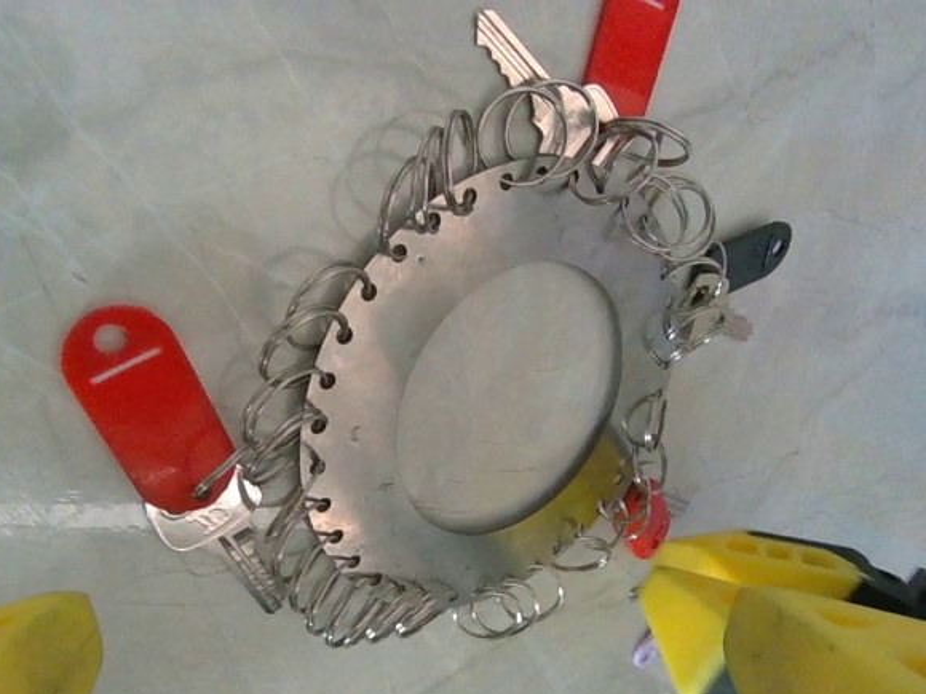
Query: From the camera's spot, on which side of the red-tagged key @ (x=144, y=407) should I tell someone to look for the dark key @ (x=751, y=251), left or right? Format: JSON
Result: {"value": "right"}
Query: For the dark key @ (x=751, y=251) to be kept by the crop, which half of the frame should be trimmed off, left or right? Format: JSON
Result: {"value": "left"}
Query: If the dark key @ (x=751, y=251) were perfectly sharp in this shot, would any blur on the red-tagged key @ (x=144, y=407) come from it being in front of the focus or behind the focus? Format: JSON
Result: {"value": "in front of the focus"}
Query: Would a student be correct in claiming the camera is closer to the red-tagged key @ (x=144, y=407) than to the dark key @ (x=751, y=251)? Format: JSON
Result: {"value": "yes"}
Query: If only the left half of the picture were blacked out, would the red-tagged key @ (x=144, y=407) be mostly blacked out too? Format: JSON
Result: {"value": "yes"}
